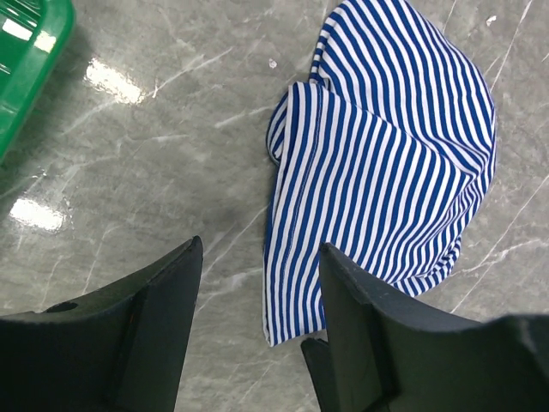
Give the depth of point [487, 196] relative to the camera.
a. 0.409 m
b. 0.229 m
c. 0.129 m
a.
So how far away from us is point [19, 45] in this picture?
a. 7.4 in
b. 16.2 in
a.
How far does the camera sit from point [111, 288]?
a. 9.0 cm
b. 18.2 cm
a.
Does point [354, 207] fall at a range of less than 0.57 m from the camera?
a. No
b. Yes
b.
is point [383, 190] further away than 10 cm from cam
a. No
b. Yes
b.
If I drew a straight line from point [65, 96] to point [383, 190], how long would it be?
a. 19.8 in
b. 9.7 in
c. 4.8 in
b.
